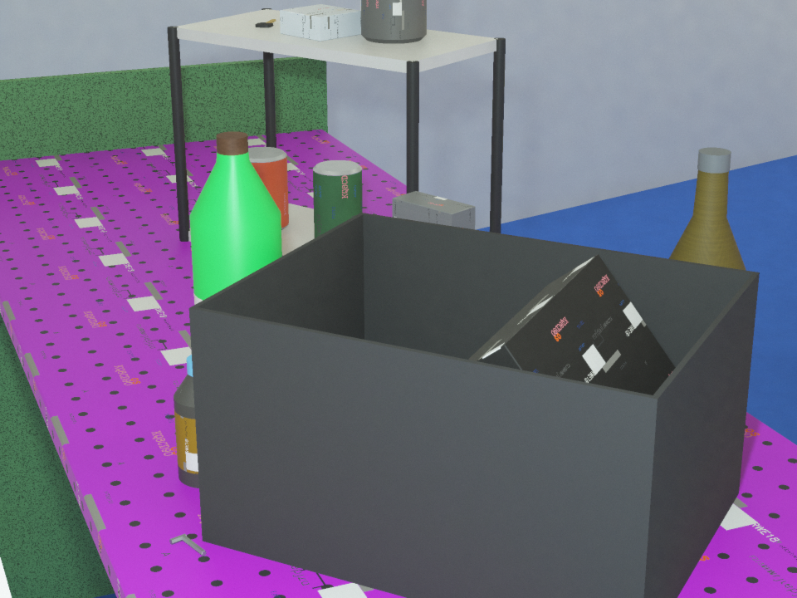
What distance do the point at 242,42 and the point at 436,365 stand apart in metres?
0.909

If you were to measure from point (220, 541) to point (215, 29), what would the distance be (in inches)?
35.24

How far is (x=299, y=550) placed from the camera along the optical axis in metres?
1.201

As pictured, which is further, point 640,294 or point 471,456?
point 640,294

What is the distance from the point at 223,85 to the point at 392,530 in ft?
5.118

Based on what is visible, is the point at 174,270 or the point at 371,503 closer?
the point at 371,503

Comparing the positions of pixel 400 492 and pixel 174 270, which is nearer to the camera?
pixel 400 492

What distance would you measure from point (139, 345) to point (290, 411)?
22.10 inches

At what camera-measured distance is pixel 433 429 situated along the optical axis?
1.098 metres

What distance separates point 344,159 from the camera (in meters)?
2.464

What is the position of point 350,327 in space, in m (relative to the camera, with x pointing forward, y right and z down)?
(1.431, -0.048, 0.029)

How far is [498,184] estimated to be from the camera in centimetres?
191.2

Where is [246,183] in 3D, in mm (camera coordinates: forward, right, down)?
(1343, -144, -109)

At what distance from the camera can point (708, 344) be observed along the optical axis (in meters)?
1.118

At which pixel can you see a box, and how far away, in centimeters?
(320,22), 182.4 centimeters

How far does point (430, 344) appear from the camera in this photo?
142.9cm

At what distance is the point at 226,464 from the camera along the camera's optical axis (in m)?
1.208

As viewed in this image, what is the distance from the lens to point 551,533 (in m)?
1.079
